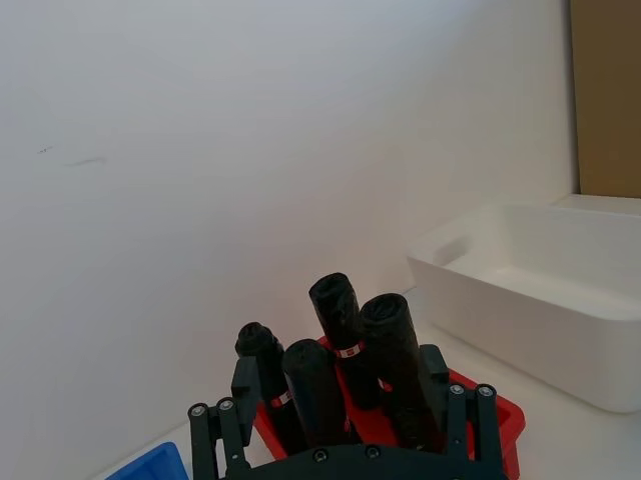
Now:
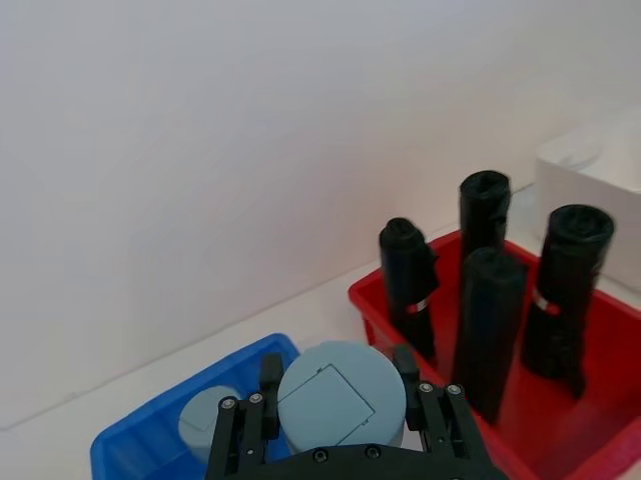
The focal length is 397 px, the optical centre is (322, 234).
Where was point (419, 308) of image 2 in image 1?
[283, 401]
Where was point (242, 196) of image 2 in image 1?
[147, 319]
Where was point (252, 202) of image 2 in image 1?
[157, 323]
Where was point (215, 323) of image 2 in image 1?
[133, 443]
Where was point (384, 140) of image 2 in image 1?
[273, 256]
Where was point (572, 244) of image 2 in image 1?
[372, 328]
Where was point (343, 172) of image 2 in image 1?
[239, 288]
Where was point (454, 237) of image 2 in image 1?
hidden
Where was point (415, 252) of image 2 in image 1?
[262, 350]
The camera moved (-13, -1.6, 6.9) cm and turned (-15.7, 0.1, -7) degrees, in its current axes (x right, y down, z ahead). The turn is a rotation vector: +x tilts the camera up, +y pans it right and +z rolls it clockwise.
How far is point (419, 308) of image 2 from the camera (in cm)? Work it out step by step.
Same point in image 1: (283, 401)
Lens distortion: small
Corrected for the turn = (283, 401) rotated by (15.7, -0.1, 7) degrees = (273, 278)
Parallax in x = 273 − 419 = -146 px
Pixels from centre = 273 − 322 = -49 px
Depth = (focal length × move right − pixels from centre × move ahead) / parallax = (397 × (-13) − (-49) × 6.9) / (-146) = (-5161 − (-338.1)) / (-146) = -4822.9 / (-146) = 33.0 cm
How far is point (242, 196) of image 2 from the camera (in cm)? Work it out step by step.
Same point in image 1: (147, 319)
Lens distortion: small
Corrected for the turn = (147, 319) rotated by (15.7, -0.1, 7) degrees = (146, 188)
Parallax in x = 146 − 242 = -96 px
Pixels from centre = 146 − 322 = -176 px
Depth = (focal length × move right − pixels from centre × move ahead) / parallax = (397 × (-13) − (-176) × 6.9) / (-96) = (-5161 − (-1214.4)) / (-96) = -3946.6 / (-96) = 41.1 cm
